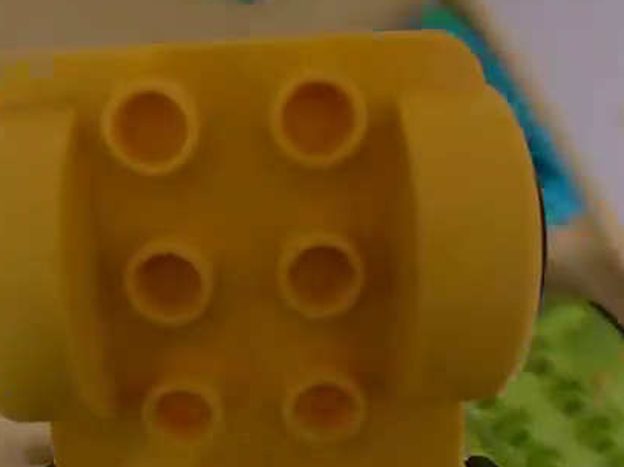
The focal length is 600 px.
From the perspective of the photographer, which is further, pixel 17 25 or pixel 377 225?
pixel 17 25

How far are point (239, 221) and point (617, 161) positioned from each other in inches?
5.46

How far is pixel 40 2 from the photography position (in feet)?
0.48

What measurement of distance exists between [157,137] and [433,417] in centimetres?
4.6

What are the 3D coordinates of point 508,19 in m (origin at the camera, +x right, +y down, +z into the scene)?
(0.048, -0.053, 0.157)

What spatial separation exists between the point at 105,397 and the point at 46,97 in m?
0.03

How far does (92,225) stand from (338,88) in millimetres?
30

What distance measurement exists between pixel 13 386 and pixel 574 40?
15.4cm

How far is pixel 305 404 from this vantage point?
6.9cm

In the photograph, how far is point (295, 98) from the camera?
0.06 meters

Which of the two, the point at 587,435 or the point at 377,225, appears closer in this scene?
the point at 377,225

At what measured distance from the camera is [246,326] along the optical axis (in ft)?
0.22

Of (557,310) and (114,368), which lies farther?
(557,310)

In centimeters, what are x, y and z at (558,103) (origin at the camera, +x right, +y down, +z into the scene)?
(6.4, -3.4, 16.4)

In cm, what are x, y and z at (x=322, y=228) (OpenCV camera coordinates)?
(0.1, 0.0, 6.6)

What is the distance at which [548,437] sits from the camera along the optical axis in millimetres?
163

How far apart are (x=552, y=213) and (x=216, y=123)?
0.353 ft

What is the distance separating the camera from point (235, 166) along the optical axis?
6.5 centimetres

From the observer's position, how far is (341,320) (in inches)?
2.68

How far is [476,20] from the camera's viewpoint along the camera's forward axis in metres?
0.15

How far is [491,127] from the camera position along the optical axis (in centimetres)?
6.3
